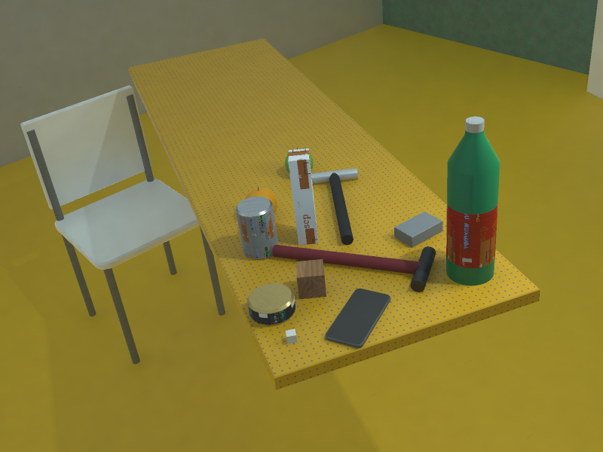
Would the hammer near column 338, row 197 be more than 80cm from the camera in this shot? Reply YES or NO. -> YES
Depth of the can near column 257, row 227 from the viewer? Roughly is fine. -> Around 140cm
How far into the scene is the bottle near column 472, row 207, counting from the camera? Roughly is fine. -> Around 121cm
I need to know which of the point at column 534, row 272 and the point at column 258, row 201 is farther from the camera. -> The point at column 534, row 272
So how far away from us is the point at column 272, row 94 in this picture? Roughly is fine. -> Around 217cm
